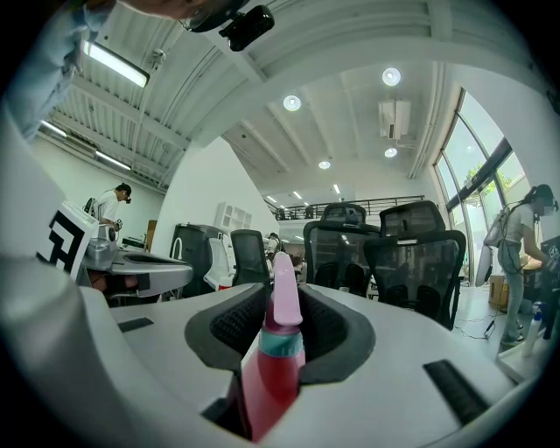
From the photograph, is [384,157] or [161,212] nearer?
[161,212]

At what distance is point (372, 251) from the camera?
0.635m

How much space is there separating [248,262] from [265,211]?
3.675 m

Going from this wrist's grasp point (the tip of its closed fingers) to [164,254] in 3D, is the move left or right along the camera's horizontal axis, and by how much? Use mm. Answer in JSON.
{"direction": "left", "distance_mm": 1547}

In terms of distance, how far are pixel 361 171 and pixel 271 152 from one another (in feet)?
12.903

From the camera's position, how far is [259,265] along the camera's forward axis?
95.9cm

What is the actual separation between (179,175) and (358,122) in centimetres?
499.3

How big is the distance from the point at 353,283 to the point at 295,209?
5.671 meters

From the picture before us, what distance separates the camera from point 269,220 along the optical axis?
489.1 centimetres

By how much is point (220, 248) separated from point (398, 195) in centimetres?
560.9

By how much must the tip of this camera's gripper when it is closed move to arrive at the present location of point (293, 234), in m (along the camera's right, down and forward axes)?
(0.584, 0.585, 5.734)

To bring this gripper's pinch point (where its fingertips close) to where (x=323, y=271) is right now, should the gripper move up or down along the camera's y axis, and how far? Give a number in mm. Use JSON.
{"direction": "down", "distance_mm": 257}

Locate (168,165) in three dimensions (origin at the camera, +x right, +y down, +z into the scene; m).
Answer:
(-2.988, -1.461, 2.778)

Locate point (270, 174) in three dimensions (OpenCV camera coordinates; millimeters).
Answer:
(-532, -2523, 7054)

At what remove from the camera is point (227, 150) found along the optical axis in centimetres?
319.5

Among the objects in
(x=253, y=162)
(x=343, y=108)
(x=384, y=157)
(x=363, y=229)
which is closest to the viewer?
(x=363, y=229)

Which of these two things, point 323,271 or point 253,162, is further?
point 253,162

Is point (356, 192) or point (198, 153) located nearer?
point (198, 153)

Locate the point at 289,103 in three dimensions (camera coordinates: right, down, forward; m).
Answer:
(0.236, -3.191, 2.936)

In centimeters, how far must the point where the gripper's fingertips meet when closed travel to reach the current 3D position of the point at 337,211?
75.6

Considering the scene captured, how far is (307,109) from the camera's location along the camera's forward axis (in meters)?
3.638

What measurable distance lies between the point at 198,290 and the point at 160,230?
3.127 feet

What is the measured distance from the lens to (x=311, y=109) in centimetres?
344.0

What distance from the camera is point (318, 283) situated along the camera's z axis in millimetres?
758

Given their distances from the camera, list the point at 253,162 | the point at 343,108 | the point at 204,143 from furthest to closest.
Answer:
the point at 253,162, the point at 343,108, the point at 204,143

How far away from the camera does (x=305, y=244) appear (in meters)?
0.764

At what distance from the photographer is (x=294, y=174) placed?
6392 millimetres
